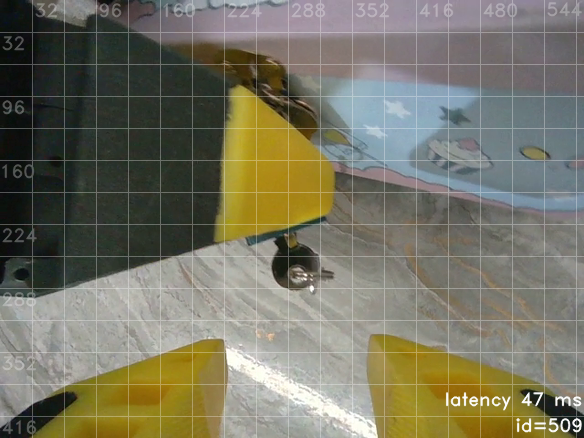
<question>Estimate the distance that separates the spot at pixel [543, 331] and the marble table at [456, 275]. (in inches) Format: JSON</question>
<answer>{"estimate_in": 1.6}</answer>
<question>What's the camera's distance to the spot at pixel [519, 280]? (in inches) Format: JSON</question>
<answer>{"estimate_in": 6.1}</answer>
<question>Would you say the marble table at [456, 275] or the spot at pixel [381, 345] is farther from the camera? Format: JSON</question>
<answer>{"estimate": "marble table at [456, 275]"}</answer>
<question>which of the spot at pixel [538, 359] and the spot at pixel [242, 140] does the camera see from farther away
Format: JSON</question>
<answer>{"estimate": "spot at pixel [538, 359]"}</answer>
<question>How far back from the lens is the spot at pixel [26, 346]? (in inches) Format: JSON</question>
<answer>{"estimate_in": 10.5}</answer>
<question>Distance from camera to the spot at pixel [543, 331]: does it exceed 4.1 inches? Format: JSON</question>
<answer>{"estimate": true}</answer>
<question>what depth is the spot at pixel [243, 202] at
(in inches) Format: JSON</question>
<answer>{"estimate_in": 3.2}</answer>
